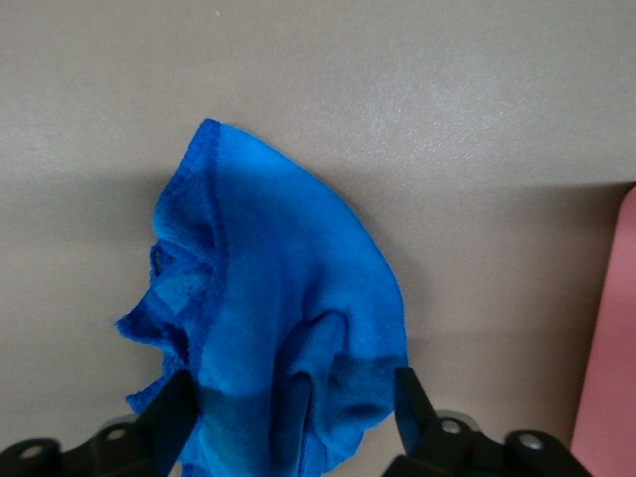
Q: How far is pixel (377, 439) to the cloth seen at (279, 288)? Tell me briefly.
A: Best guess: 10.4 cm.
Q: Pixel (53, 430) — depth? Tell me briefly.
A: Depth: 19.2 cm.
Q: Is pixel (161, 308) or pixel (442, 256) the nearer one? Answer in a sentence.
A: The closer one is pixel (161, 308).
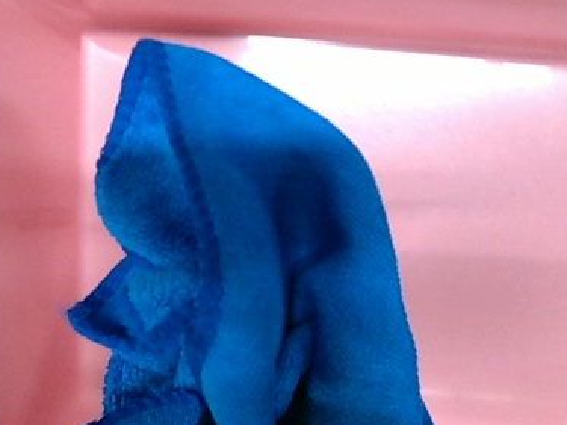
Q: How far is pixel (286, 141) to the cloth seen at (262, 295)? Tell me briefly.
A: Best guess: 4.3 cm.
Q: The cloth seen at (262, 295) — depth? Tell me briefly.
A: Depth: 14.9 cm.
Q: Is pixel (286, 141) or pixel (318, 41) the nearer one? Answer in a sentence.
A: The closer one is pixel (286, 141).
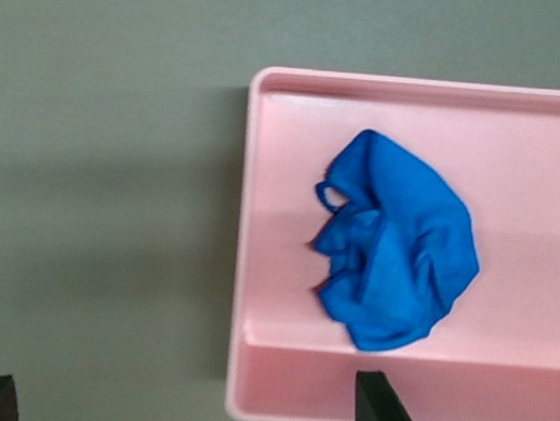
Q: How far is the cloth seen at (399, 246) to the tub seen at (258, 387)? Tell me briefly.
A: Best guess: 15.1 cm.
Q: The cloth seen at (399, 246) — depth? Tell me briefly.
A: Depth: 44.6 cm.
